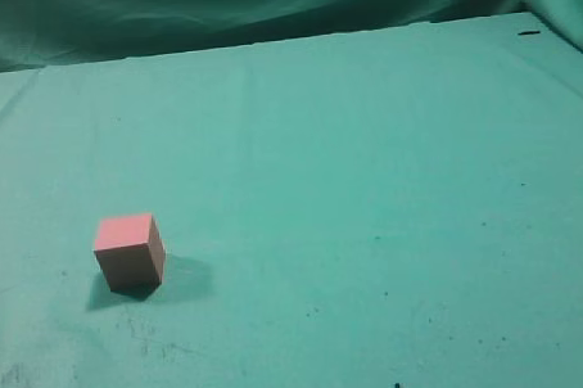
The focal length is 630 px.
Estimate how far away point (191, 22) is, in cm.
63.8
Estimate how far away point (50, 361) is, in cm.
32.5
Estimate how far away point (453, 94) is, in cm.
49.3
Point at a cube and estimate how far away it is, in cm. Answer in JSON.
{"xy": [130, 252], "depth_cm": 34.9}
